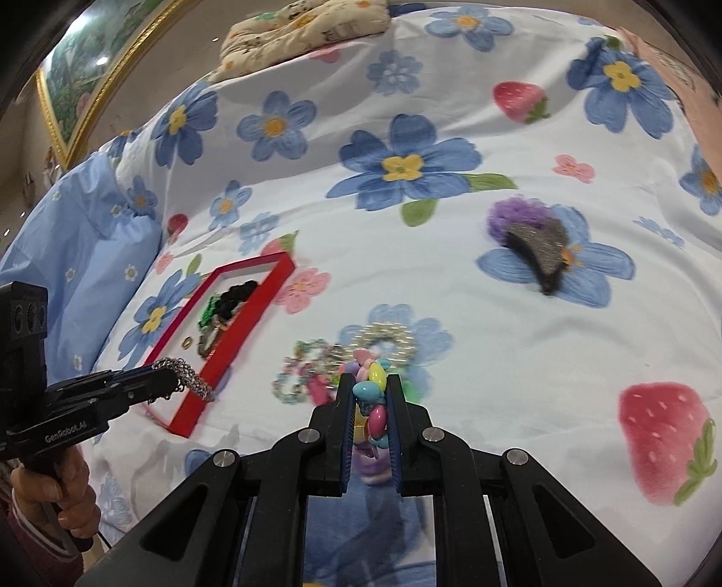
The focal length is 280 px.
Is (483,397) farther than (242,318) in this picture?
No

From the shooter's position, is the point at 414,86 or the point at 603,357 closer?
the point at 603,357

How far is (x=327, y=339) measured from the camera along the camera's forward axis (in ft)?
0.894

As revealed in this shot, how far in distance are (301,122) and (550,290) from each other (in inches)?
21.64

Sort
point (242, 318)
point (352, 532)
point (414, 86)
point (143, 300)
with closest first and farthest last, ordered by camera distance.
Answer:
point (352, 532) → point (242, 318) → point (414, 86) → point (143, 300)

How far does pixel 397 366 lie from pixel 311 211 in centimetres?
36.0

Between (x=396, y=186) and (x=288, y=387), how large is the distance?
1.183ft

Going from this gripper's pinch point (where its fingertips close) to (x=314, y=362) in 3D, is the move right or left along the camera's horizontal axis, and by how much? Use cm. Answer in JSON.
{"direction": "left", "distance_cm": 5.0}

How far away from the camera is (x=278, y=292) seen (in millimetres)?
368

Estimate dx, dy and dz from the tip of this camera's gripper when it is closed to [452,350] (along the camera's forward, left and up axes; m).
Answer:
(0.085, -0.068, 0.003)

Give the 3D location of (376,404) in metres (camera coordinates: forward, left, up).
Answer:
(0.108, -0.004, -0.039)

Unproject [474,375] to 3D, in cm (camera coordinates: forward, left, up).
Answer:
(19.2, -8.1, -5.0)

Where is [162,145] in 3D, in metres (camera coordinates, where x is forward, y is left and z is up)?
(0.498, 0.550, 0.441)

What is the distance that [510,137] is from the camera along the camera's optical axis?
0.394 metres

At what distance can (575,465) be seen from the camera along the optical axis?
110mm

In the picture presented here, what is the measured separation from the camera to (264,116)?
465 mm

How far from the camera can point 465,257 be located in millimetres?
281

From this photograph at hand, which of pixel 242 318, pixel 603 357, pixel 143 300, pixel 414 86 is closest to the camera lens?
pixel 603 357

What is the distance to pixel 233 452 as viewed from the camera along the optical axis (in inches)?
2.66

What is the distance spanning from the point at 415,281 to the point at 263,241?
0.350 meters

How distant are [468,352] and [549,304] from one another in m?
0.088

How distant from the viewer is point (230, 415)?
241mm

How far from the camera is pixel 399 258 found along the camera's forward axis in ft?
1.030

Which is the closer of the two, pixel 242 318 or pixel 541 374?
pixel 541 374

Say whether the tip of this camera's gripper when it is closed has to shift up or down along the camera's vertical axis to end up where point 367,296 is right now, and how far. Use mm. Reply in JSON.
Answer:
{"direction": "up", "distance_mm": 49}

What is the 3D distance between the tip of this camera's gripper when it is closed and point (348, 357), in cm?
11.3

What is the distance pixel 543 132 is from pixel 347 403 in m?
0.558
